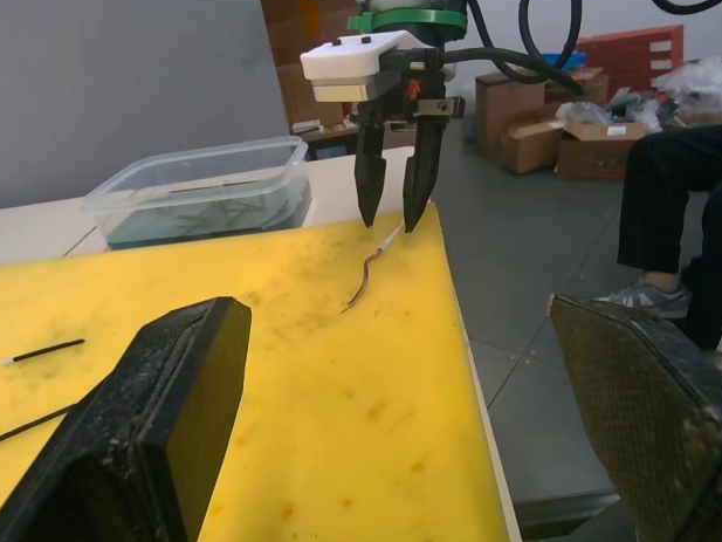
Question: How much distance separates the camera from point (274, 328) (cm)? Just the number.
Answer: 28.2

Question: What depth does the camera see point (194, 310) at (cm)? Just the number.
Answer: 8.1

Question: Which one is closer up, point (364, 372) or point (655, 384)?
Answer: point (655, 384)

